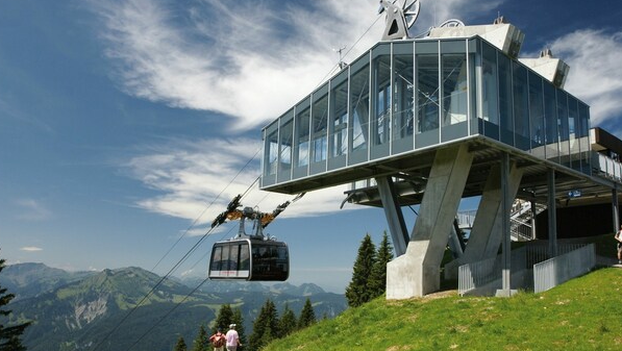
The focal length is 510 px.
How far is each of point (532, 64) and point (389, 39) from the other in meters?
9.64

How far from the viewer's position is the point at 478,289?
921 inches

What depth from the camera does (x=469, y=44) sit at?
2346 cm

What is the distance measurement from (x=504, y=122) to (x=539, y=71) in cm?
928

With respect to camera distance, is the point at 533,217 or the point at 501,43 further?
the point at 533,217

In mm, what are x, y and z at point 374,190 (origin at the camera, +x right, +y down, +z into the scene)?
(4747, 1090, 37993)

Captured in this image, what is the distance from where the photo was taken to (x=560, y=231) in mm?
49580

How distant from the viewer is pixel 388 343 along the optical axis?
1694cm

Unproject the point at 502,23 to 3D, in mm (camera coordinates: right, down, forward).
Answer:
(10684, -8477, 28343)

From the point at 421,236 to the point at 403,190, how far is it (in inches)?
576

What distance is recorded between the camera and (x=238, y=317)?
73161 millimetres

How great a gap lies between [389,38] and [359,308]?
15555 mm

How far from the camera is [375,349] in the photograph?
16.7 metres

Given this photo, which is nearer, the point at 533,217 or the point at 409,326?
the point at 409,326

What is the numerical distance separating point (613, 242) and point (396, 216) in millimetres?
18351

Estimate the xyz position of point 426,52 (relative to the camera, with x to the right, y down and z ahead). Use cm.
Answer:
(567, -602, 2494)

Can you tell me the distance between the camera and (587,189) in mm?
37039

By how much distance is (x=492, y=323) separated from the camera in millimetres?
16294

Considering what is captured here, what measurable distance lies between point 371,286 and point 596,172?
123ft

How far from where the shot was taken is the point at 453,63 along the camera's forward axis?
24.2 m

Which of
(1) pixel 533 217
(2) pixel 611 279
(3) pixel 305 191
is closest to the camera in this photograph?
(2) pixel 611 279

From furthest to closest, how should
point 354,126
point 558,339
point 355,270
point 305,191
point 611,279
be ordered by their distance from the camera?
point 355,270 → point 305,191 → point 354,126 → point 611,279 → point 558,339

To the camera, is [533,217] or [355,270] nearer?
[533,217]
